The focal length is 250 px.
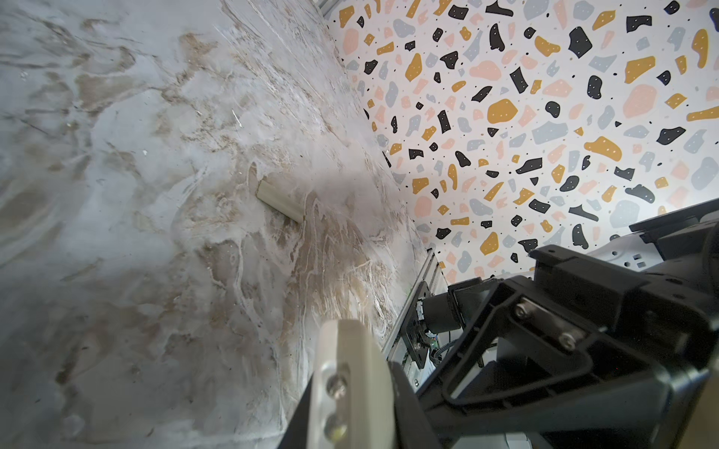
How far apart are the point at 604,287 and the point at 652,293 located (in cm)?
1.3

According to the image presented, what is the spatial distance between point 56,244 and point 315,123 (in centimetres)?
35.1

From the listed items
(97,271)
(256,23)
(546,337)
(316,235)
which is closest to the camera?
(546,337)

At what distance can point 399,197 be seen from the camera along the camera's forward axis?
0.68 metres

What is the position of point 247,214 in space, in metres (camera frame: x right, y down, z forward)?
(-0.100, -0.018, 0.234)

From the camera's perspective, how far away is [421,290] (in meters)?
0.51

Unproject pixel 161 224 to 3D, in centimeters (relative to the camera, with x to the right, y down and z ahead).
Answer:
(-13.1, -0.8, 17.1)

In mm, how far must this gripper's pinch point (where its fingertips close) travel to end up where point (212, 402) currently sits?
120

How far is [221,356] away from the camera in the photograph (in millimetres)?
173

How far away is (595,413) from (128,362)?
0.21 m

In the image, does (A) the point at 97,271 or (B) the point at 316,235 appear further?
(B) the point at 316,235

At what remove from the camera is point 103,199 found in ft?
0.49

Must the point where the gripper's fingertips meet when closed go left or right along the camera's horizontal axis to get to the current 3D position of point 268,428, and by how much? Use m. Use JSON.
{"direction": "left", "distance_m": 0.061}

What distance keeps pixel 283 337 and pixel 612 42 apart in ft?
2.76

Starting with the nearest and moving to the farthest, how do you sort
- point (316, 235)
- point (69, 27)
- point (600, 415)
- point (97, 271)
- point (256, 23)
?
point (600, 415) < point (97, 271) < point (69, 27) < point (316, 235) < point (256, 23)

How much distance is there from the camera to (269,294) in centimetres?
22.4

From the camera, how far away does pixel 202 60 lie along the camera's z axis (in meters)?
0.26

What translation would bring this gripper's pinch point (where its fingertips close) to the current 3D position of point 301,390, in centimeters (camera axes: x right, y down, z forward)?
(-4.5, 7.3, 12.2)

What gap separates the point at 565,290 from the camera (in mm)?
125

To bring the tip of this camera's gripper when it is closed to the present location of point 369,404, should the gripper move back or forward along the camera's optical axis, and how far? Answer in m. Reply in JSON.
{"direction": "back", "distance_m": 0.035}

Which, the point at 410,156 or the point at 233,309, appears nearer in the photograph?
the point at 233,309

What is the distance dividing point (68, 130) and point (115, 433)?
0.520ft

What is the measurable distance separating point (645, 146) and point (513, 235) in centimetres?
31.0

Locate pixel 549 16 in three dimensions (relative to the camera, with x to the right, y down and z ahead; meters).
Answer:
(0.439, -0.464, 0.570)

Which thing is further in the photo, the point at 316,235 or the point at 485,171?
the point at 485,171

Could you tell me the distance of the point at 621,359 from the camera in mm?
90

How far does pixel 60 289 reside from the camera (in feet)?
0.41
